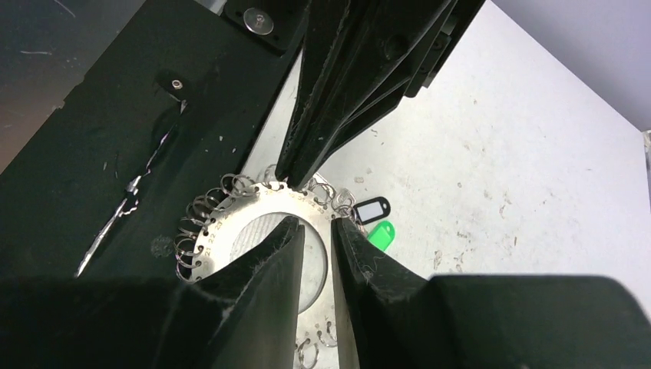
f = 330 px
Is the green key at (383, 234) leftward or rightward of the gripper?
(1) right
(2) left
(1) right

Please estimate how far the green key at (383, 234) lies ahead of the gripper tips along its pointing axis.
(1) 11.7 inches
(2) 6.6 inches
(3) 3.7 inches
(3) 3.7 inches

